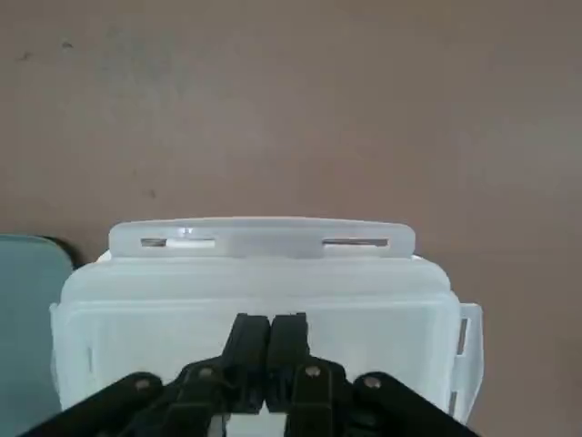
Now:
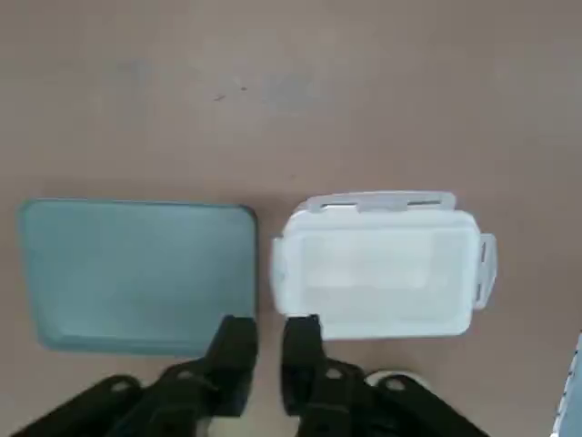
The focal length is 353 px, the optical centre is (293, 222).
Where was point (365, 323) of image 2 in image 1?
out of view
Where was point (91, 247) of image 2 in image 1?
out of view
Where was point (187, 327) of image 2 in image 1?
out of view
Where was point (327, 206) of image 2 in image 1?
[165, 242]
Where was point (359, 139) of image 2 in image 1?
[261, 142]
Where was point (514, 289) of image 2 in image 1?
[499, 388]
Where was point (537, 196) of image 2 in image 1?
[528, 244]
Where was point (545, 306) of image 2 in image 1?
[544, 414]
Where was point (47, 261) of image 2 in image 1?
out of view
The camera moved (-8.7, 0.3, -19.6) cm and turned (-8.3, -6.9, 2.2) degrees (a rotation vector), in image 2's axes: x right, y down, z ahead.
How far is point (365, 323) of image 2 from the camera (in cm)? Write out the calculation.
In image 1: out of view, so can't triangulate
Estimated depth ≈ 43.5 cm
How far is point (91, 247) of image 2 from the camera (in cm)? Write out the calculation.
In image 1: out of view, so can't triangulate
Estimated depth ≈ 52.5 cm
